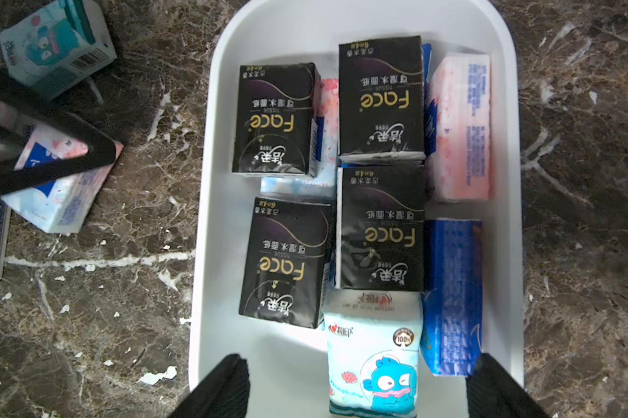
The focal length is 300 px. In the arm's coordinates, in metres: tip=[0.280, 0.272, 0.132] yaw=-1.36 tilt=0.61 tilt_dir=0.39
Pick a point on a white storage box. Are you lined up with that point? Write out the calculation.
White storage box: pixel (293, 24)
Going straight down, the gripper lands at: (370, 315)
Gap right in the image: about -0.048 m
Gap up in the image: about 0.158 m
Image right, in the arm's axes = (cos(yaw), sin(yaw)) = (cos(-1.36), sin(-1.36)) = (0.209, -0.978)
Image up, in the arm's axes = (-sin(yaw), cos(yaw)) = (0.978, 0.209)
Move = gap right * image right + gap up * image up = -0.048 * (0.209, -0.978) + 0.158 * (0.978, 0.209) = (0.144, 0.080) m
New position = tip + move = (0.280, 0.272) + (0.144, 0.080) = (0.424, 0.352) m
Length of the move = sqrt(0.144^2 + 0.080^2) = 0.165 m
Lined up (within 0.02 m)? 0.165 >= 0.02, so no
